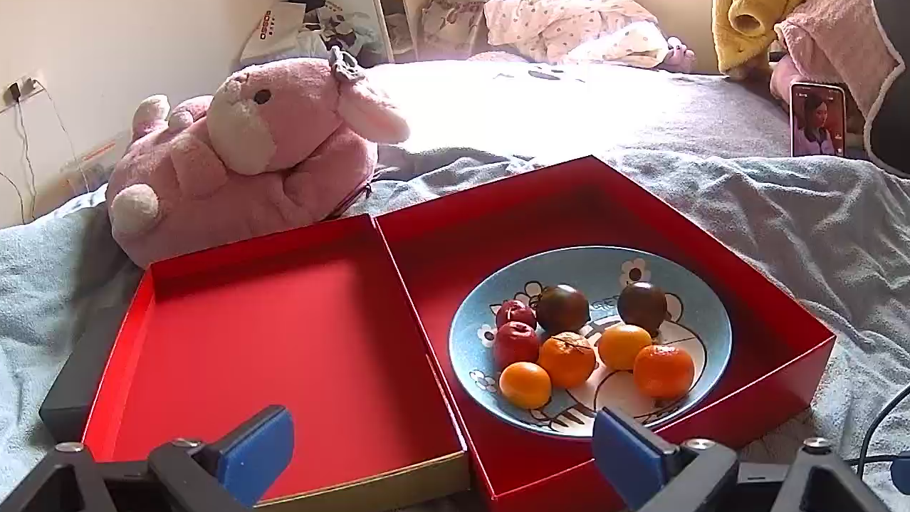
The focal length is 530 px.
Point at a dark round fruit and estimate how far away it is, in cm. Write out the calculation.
Location: (562, 307)
Edges: (536, 312), (588, 304)
Apparent size = √((588 - 536)² + (312 - 304)²) = 53 px
Real size ≈ 4.0 cm
Distance = focal length · real size / apparent size = 530 · 4.0 / 53 = 40.0 cm
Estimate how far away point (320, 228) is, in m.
0.523
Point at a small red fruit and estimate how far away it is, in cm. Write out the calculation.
Location: (515, 345)
Edges: (493, 348), (537, 338)
Apparent size = √((537 - 493)² + (348 - 338)²) = 45 px
Real size ≈ 3.2 cm
Distance = focal length · real size / apparent size = 530 · 3.2 / 45 = 37.7 cm
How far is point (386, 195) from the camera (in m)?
0.650
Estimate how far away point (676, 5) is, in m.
1.749
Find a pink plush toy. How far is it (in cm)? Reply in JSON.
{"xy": [265, 156], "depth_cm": 57.7}
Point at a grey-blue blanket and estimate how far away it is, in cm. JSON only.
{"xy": [898, 281], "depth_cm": 36.5}
